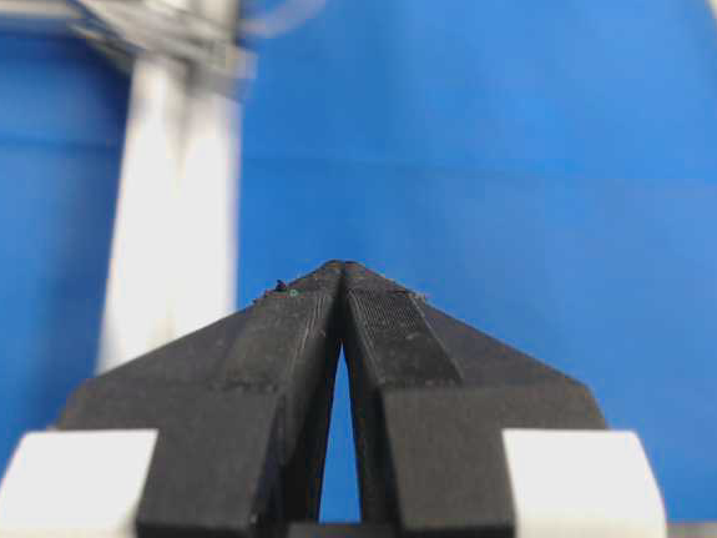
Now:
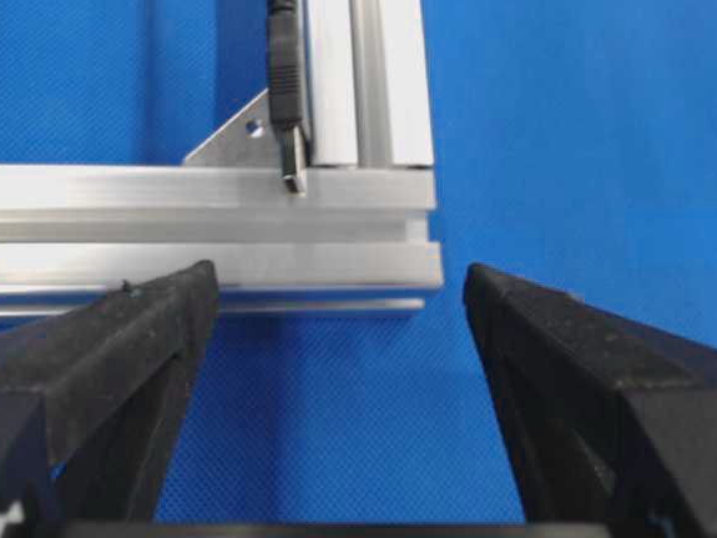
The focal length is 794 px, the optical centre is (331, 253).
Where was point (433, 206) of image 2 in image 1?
out of view
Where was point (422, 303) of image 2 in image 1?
out of view
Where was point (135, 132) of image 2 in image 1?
out of view
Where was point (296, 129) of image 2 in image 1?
out of view
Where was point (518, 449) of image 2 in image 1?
on the gripper
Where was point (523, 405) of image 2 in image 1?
on the gripper
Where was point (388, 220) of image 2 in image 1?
out of view
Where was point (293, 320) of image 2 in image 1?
out of view
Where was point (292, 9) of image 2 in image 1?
out of view
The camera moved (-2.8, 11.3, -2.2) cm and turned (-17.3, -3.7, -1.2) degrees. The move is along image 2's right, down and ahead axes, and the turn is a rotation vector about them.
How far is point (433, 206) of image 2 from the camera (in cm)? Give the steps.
In image 1: out of view, so can't triangulate
Depth by eye ≈ 19.3 cm
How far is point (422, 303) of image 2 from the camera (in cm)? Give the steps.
In image 1: out of view, so can't triangulate
Depth by eye ≈ 20.1 cm
